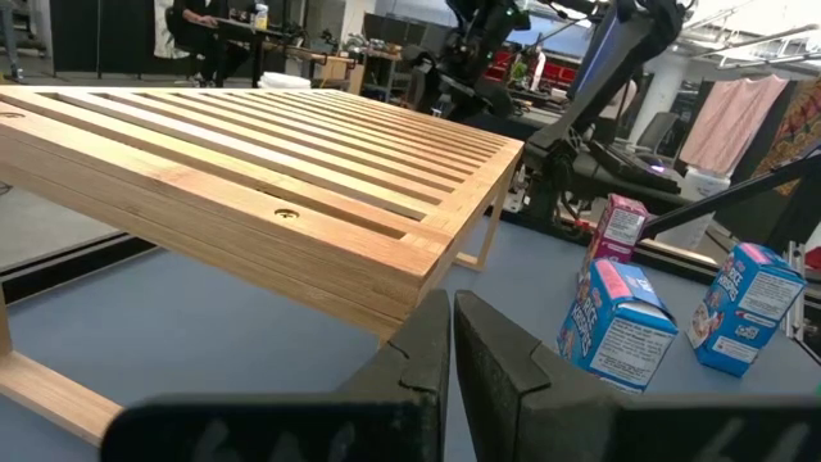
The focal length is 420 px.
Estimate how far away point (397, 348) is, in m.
0.072
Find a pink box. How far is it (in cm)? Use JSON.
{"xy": [625, 213], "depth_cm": 49.2}
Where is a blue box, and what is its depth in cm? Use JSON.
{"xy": [757, 288], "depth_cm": 40.0}
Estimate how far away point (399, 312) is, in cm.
13.1
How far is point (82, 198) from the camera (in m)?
0.162
